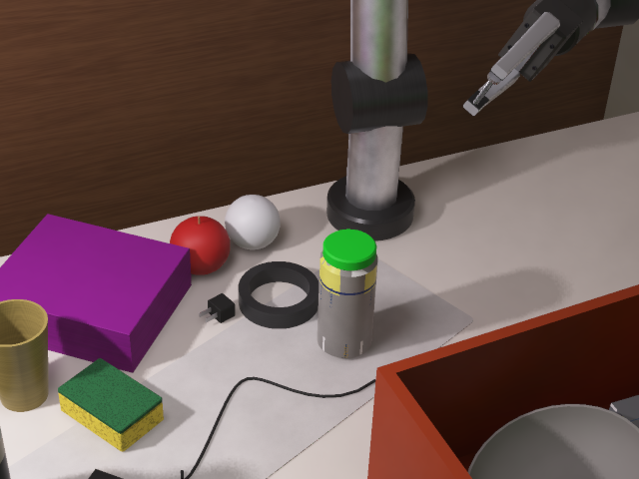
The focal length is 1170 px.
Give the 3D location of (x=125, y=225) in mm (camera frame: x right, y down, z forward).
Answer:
(-289, -22, 1757)

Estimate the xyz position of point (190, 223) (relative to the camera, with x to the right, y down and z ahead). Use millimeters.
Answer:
(-163, -21, 1489)

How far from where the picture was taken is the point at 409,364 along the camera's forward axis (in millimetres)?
1157

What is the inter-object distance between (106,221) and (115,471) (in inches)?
22.14

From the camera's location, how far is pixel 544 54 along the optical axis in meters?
1.259

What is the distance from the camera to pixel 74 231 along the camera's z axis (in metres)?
1.482

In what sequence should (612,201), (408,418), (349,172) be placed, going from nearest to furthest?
(408,418) < (349,172) < (612,201)

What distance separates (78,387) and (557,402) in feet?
1.745

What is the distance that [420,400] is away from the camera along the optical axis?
1.192m

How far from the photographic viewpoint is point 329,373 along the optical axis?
54.40 inches

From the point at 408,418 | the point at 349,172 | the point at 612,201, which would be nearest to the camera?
the point at 408,418

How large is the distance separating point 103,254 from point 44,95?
26.7 centimetres

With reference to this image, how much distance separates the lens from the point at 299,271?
4.885 feet

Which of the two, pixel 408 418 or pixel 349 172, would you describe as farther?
pixel 349 172

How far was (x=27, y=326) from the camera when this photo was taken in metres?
1.320

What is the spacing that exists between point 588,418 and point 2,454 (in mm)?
586

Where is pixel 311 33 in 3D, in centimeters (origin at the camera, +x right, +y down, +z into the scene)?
(-1.2, -29.6, 168.9)

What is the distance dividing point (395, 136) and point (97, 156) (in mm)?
438

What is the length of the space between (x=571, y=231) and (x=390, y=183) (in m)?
0.267

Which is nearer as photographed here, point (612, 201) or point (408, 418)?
point (408, 418)

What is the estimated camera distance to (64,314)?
1359 mm

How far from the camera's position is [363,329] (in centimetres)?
137.6
